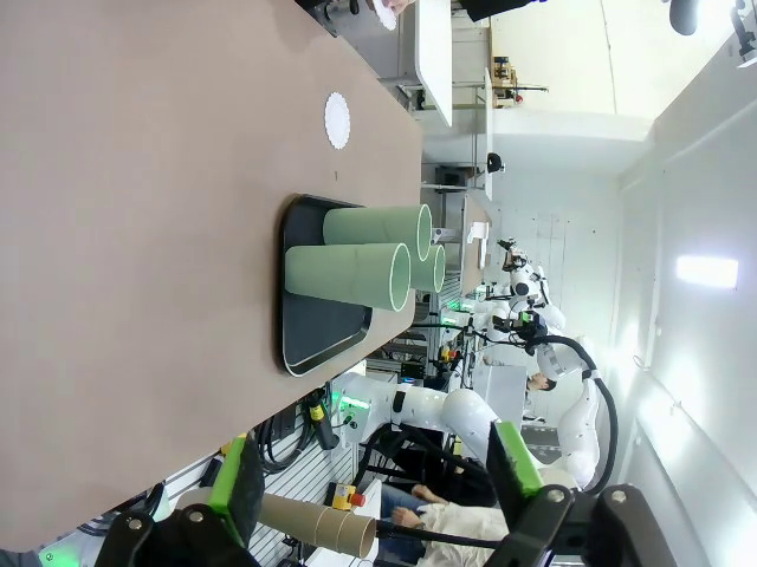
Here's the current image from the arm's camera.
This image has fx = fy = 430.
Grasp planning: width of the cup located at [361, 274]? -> 7.3 centimeters
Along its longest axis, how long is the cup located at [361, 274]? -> 16.6 centimeters
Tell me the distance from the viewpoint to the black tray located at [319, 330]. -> 68.9 centimeters
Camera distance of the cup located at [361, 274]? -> 51.5 centimeters
